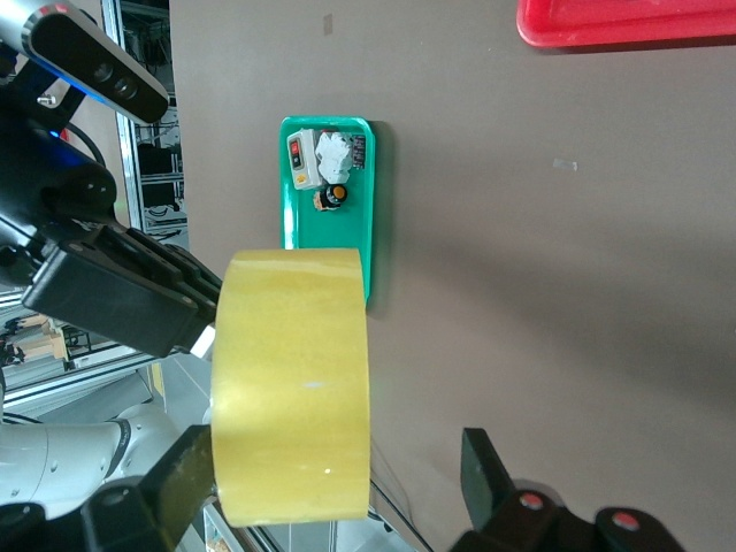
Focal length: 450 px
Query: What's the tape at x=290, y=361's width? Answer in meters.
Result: Approx. 0.051 m
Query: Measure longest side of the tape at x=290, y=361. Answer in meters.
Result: Approx. 0.099 m
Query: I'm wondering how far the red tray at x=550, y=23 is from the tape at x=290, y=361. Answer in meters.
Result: Approx. 0.489 m
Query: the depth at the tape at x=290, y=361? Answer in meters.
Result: Approx. 0.148 m
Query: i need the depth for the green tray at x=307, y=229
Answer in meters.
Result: Approx. 0.884 m
